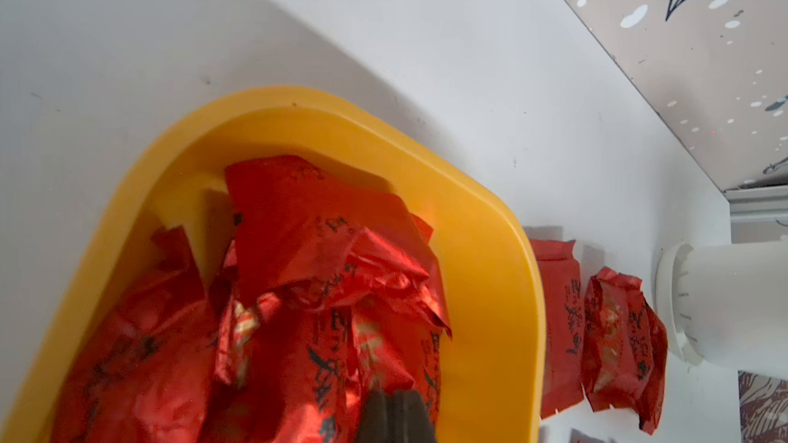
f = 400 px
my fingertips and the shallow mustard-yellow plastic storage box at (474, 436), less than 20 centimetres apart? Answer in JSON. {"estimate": true}
